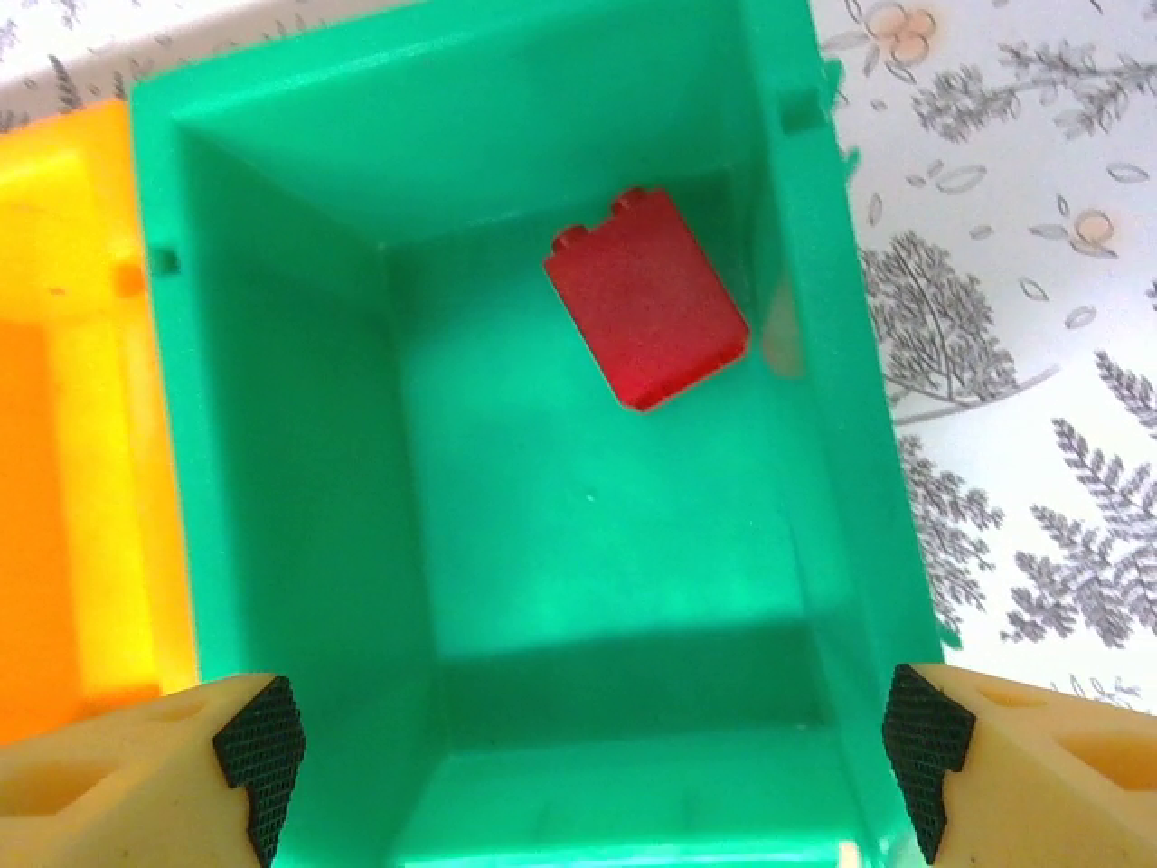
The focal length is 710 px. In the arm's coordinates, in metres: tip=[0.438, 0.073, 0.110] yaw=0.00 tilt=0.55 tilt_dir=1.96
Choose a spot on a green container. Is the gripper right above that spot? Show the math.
Green container: pixel (291, 452)
Going straight down, the gripper lands at: (667, 593)
Gap right in the image ≈ -0.068 m
Gap up in the image ≈ 0.036 m
Image right, in the arm's axes = (cos(yaw), sin(yaw)) = (cos(0.00), sin(0.00)) = (1.000, 0.000)
Image up, in the arm's axes = (-sin(yaw), cos(yaw)) = (0.000, 1.000)
Move = gap right × image right + gap up × image up = -0.068 × (1.000, 0.000) + 0.036 × (0.000, 1.000) = (-0.068, 0.036) m
Target = tip + move = (0.438, 0.073) + (-0.068, 0.036) = (0.370, 0.109) m
Distance to move = √((-0.068)² + 0.036²) = 0.077 m
Lined up (within 0.02 m)? 0.077 ≥ 0.02, so no
